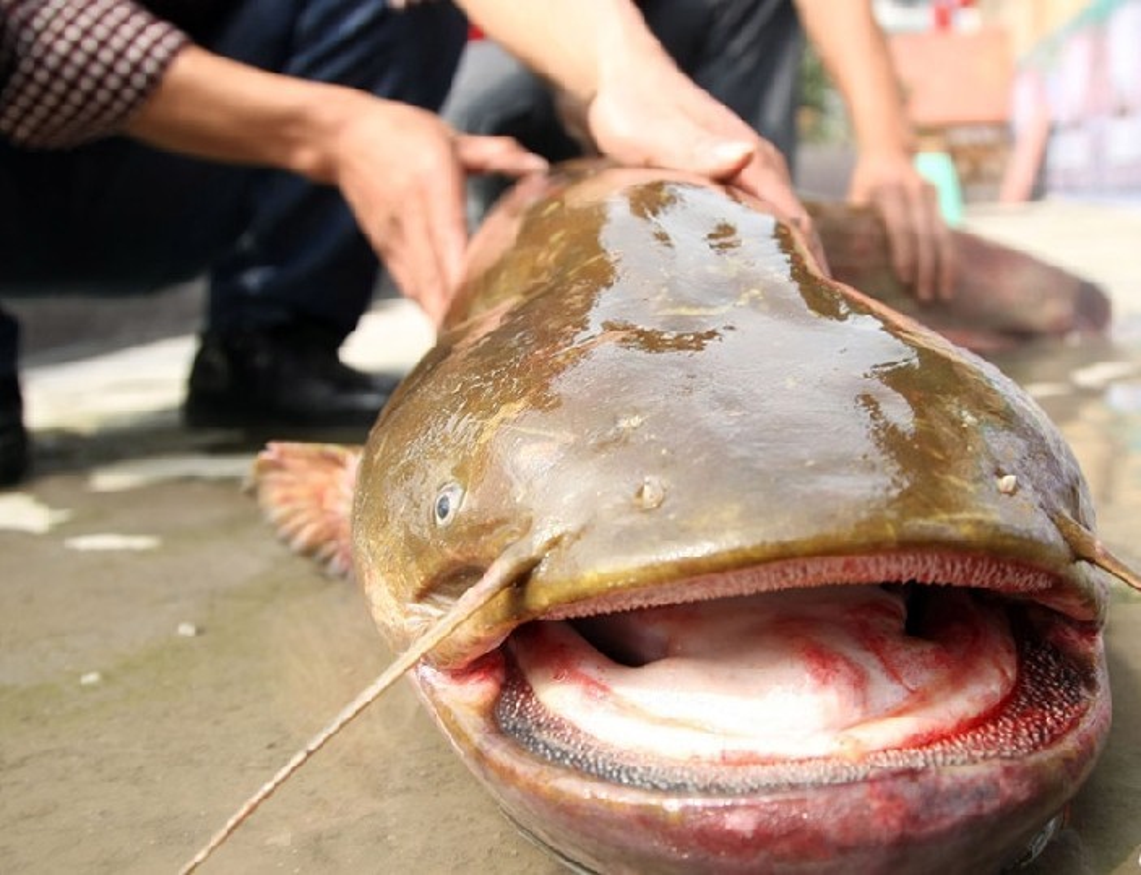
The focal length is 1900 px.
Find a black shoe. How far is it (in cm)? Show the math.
Position in the image: (279, 383)
Opposite edges: (190, 377), (391, 390)
Apparent size = √((391 − 190)² + (390 − 377)²) = 201 px
Real size ≈ 22.0 cm
Depth = focal length × real size / apparent size = 1900 × 22.0 / 201 = 208.0 cm
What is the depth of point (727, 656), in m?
1.00
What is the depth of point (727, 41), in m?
2.29
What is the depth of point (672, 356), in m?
1.07
